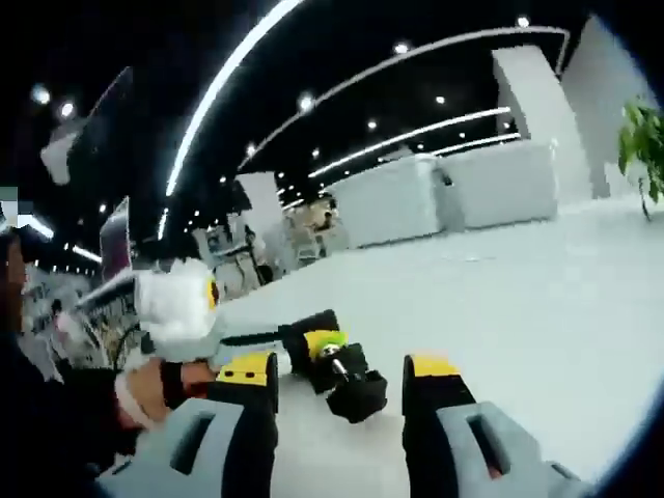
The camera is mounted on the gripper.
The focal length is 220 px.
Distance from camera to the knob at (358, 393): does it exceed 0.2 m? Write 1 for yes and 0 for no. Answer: 0
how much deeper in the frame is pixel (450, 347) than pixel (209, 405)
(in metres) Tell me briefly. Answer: Roughly 0.112 m.
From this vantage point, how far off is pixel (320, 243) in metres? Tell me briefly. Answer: About 3.184 m.
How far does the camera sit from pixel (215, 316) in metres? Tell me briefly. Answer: Close to 0.161 m.
